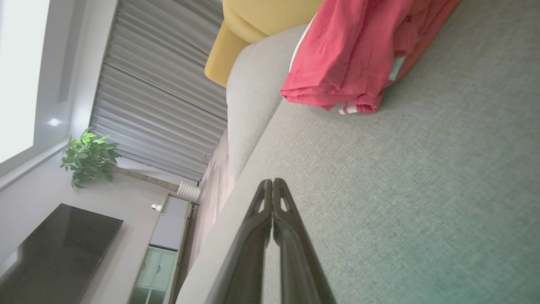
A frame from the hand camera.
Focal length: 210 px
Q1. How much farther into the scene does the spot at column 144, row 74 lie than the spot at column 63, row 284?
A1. 1.65 m

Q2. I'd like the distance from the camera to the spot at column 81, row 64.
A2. 3.03 m

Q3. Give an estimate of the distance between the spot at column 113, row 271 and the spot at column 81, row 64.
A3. 2.91 m

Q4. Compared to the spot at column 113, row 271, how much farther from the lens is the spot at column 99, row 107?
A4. 1.28 m

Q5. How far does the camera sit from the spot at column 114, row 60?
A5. 3.23 m

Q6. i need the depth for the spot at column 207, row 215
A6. 2.45 m

